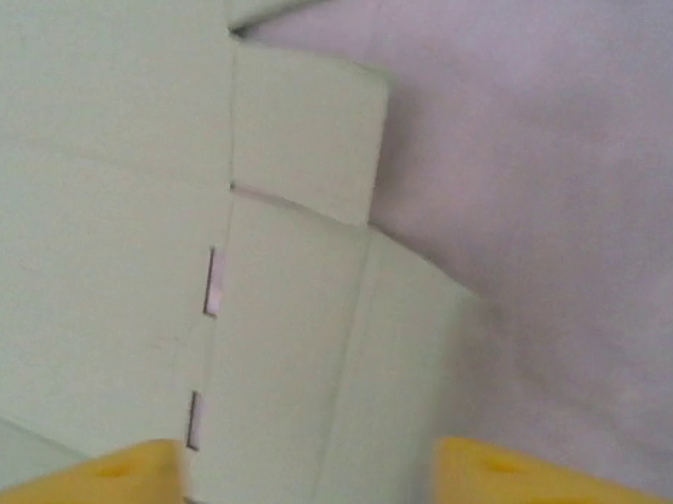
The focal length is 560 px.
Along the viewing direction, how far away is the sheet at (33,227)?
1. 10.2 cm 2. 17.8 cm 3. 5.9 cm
2
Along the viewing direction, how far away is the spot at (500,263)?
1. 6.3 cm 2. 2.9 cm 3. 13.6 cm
3
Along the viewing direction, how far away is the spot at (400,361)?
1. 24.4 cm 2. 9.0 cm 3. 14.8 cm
3
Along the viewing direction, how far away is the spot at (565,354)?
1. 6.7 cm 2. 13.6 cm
2
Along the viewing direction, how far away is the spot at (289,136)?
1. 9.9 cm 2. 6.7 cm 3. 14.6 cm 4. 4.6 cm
3
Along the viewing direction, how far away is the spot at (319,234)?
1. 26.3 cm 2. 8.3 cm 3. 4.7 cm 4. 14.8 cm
4
